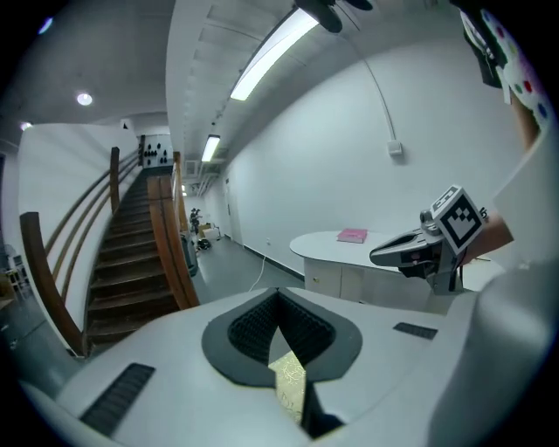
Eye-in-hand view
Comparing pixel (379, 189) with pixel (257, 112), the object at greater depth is pixel (257, 112).
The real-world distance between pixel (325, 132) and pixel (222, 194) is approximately 9.8 feet.
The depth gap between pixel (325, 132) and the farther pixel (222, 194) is 7.5 feet.
